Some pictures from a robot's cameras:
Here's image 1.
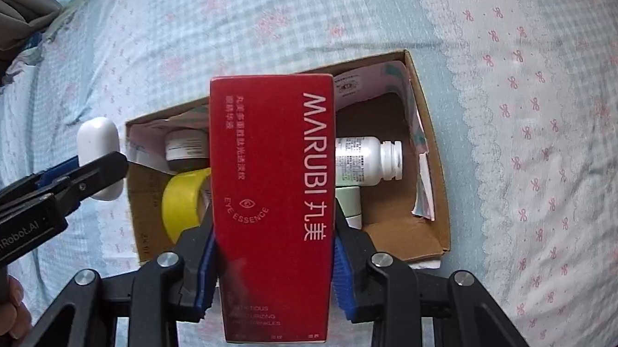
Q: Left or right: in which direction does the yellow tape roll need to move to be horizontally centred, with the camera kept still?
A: right
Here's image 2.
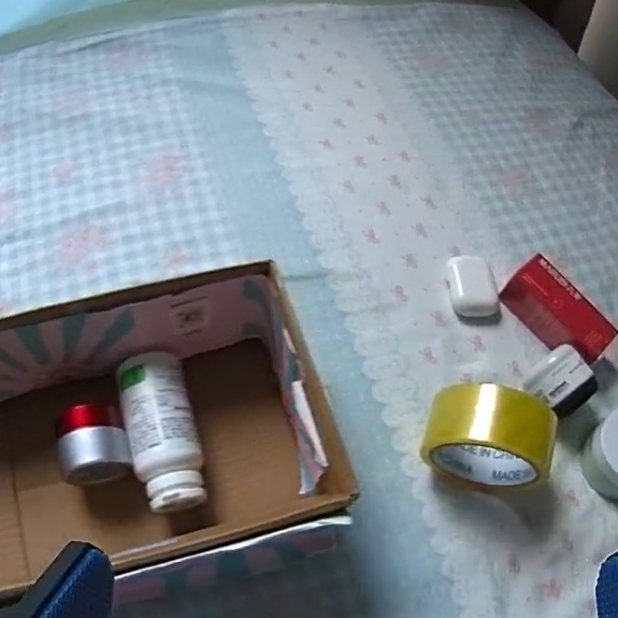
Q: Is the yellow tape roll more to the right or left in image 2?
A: right
